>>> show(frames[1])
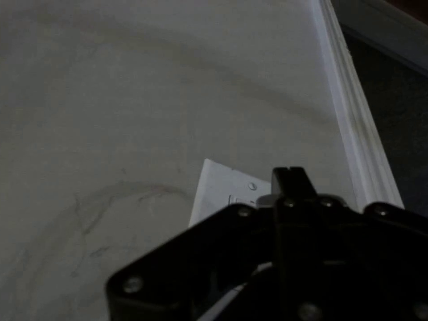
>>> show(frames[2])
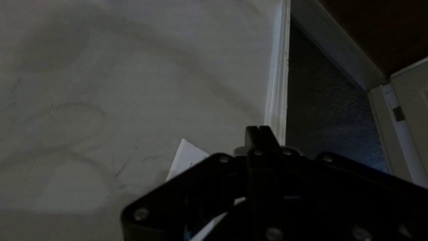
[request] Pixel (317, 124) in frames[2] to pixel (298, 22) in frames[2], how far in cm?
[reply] 101.0
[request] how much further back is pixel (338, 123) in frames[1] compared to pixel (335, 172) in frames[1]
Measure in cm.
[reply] 7.0
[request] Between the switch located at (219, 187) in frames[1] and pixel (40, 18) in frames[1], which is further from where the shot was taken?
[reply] pixel (40, 18) in frames[1]
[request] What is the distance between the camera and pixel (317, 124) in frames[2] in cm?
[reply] 209.9
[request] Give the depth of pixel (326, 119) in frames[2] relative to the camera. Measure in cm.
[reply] 203.4
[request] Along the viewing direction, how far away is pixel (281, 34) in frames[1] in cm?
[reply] 49.1
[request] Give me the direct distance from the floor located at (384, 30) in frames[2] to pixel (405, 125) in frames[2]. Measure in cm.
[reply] 51.7
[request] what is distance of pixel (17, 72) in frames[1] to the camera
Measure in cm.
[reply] 24.1
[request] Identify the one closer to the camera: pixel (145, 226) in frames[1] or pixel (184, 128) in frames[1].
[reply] pixel (145, 226) in frames[1]
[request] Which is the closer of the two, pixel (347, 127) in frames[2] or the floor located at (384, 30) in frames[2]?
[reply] floor located at (384, 30) in frames[2]
